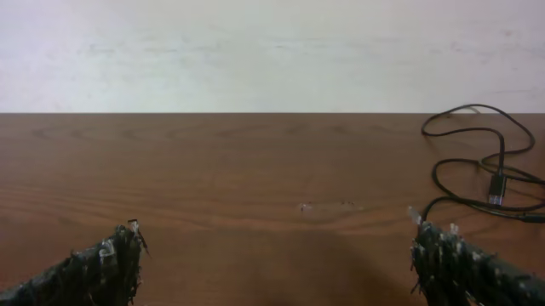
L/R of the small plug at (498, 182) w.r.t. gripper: Right
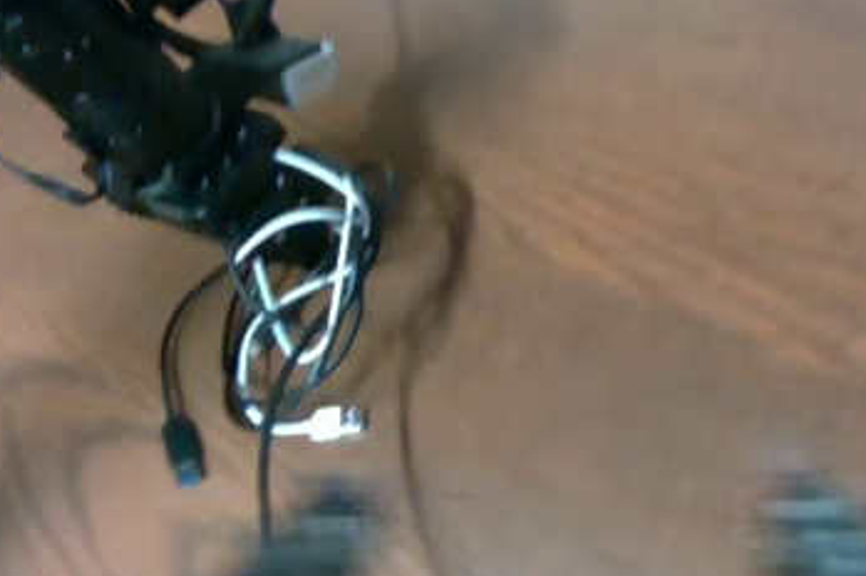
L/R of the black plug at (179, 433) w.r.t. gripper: Left
